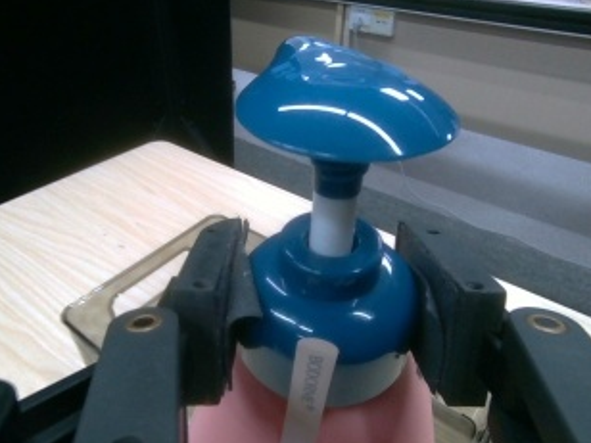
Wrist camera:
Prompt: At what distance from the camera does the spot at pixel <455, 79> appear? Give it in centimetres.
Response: Approximately 141.8 centimetres.

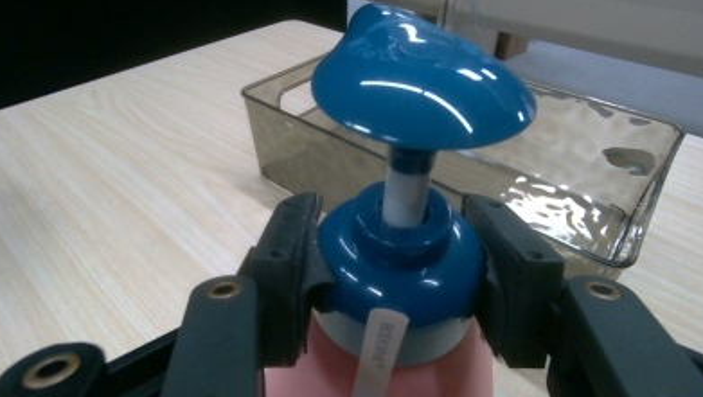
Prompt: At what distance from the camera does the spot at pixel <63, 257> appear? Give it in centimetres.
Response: Approximately 26.9 centimetres.

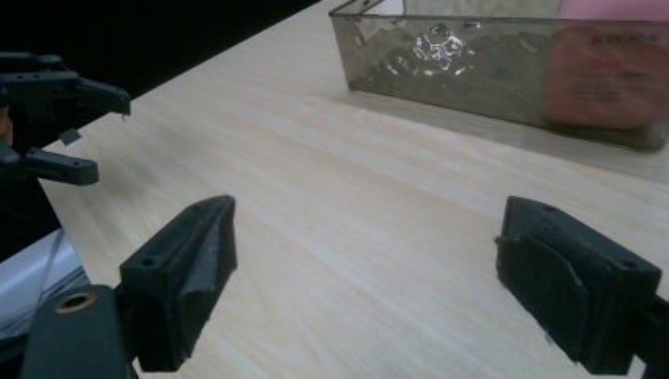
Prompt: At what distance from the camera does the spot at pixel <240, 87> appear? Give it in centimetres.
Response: Approximately 43.5 centimetres.

